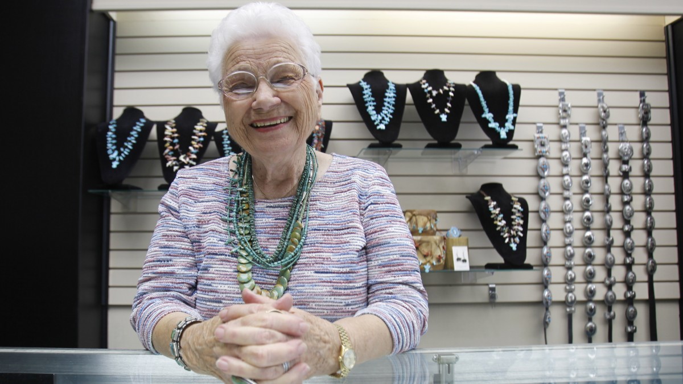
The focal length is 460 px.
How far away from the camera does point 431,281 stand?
8.38 feet

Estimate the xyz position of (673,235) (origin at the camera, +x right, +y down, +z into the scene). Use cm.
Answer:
(193, 25, 266)

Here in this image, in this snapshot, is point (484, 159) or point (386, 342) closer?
point (386, 342)

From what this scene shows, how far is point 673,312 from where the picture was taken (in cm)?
262

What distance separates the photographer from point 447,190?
263cm

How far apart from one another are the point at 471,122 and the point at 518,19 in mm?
695

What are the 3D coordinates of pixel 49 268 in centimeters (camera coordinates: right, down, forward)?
(-141, 37, 221)

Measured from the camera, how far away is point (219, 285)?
104cm

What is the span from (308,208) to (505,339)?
1971 millimetres

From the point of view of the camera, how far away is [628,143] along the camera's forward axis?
264cm

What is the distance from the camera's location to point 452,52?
2.69m

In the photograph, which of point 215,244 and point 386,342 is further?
point 215,244

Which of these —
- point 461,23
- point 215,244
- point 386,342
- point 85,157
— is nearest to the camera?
point 386,342

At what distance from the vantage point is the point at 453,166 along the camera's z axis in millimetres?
2629

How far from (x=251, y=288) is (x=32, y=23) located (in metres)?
2.13

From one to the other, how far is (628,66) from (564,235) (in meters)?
1.10

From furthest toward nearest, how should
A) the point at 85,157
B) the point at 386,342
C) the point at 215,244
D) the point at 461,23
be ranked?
the point at 461,23 → the point at 85,157 → the point at 215,244 → the point at 386,342

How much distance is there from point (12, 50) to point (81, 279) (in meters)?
1.19

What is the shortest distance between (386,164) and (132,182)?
145cm

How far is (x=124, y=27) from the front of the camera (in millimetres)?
2682

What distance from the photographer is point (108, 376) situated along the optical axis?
762 mm

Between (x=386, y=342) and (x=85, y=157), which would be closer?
(x=386, y=342)

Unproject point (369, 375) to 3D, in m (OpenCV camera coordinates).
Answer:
(0.05, 0.32, 0.78)
